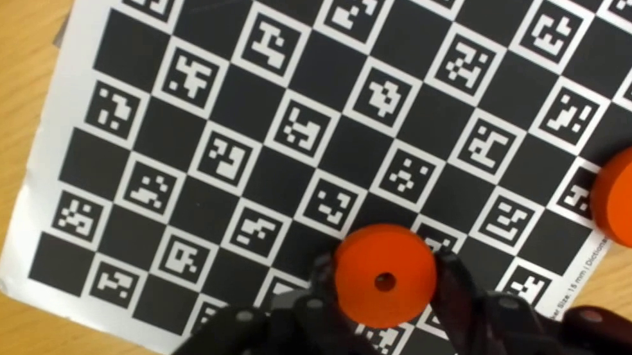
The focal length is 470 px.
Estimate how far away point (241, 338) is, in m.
0.109
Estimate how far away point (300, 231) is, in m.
0.169
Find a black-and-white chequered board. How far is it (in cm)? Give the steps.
Position in the image: (275, 115)
Edges: (29, 167), (598, 167)
Size in the image = 598 - 29 = 569 px
Real size ≈ 19.6 cm
Depth = focal length * real size / size in the image = 470 * 19.6 / 569 = 16.2 cm
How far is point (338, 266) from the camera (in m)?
0.161
